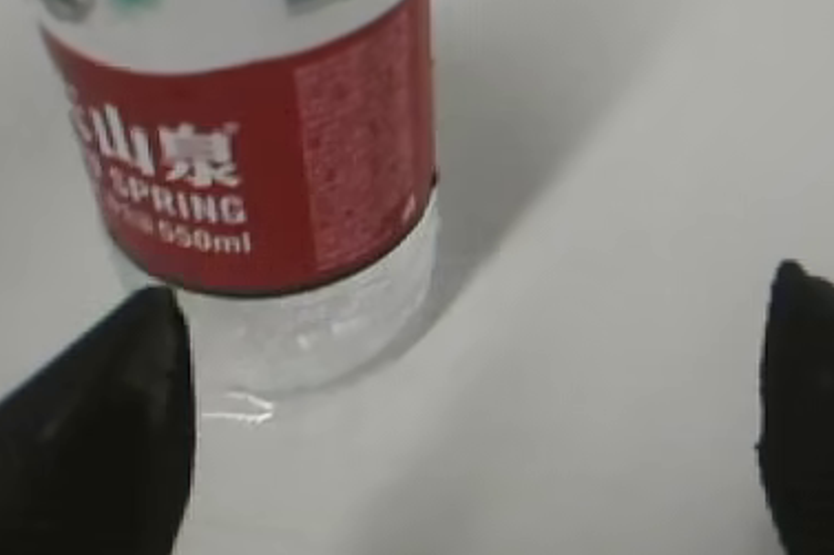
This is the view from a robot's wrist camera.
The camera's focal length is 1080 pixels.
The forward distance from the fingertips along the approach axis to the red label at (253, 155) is 5.0 cm.
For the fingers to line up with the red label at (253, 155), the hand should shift 3.3 cm to the left.
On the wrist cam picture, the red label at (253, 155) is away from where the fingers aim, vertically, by 0.1 cm up.
